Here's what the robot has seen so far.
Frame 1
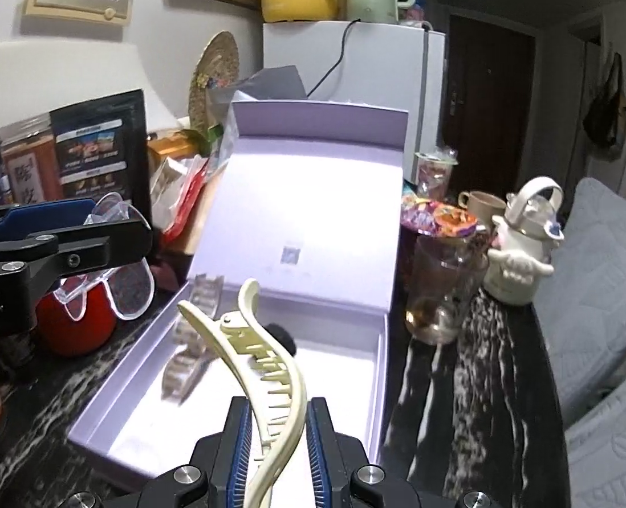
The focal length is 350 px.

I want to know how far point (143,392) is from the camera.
~29.2 cm

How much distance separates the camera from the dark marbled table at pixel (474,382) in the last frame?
~34.2 cm

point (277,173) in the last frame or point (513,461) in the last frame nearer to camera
point (513,461) in the last frame

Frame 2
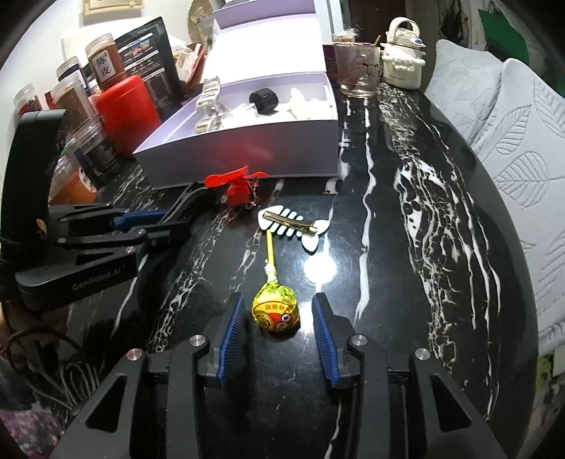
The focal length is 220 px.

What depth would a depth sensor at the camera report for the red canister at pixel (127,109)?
~25.4 cm

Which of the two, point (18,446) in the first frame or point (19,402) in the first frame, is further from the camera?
point (19,402) in the first frame

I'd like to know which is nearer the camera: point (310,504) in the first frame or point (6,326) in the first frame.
point (6,326) in the first frame

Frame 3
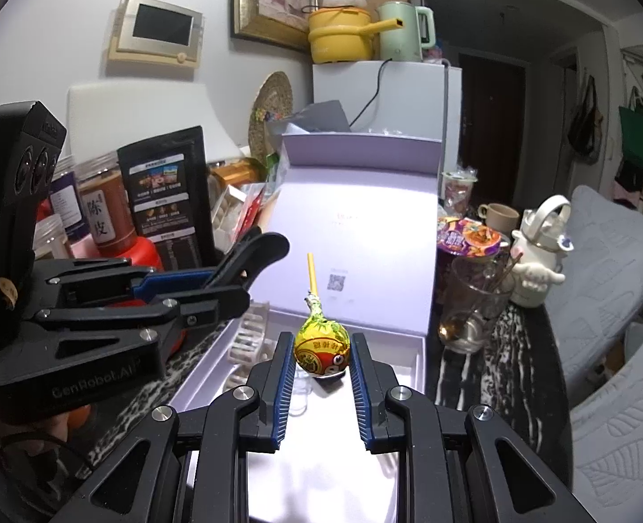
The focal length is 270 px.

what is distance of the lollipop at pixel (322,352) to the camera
~10.4 cm

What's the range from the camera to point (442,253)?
~35.3 cm

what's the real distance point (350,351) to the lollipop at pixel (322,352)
~1.3 cm

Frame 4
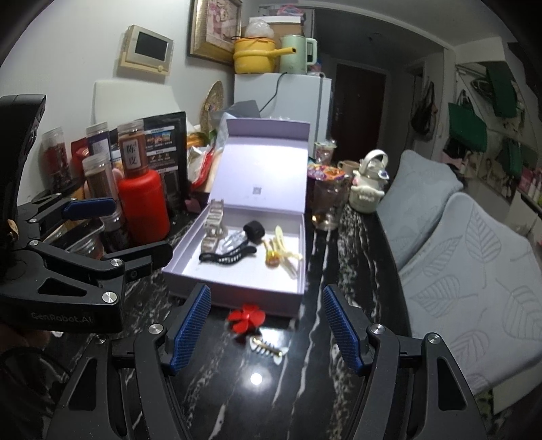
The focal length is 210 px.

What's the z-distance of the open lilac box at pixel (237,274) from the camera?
~37.5 cm

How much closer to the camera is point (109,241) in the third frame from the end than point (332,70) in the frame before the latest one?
66.5 cm

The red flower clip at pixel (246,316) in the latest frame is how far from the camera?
~27.7 cm

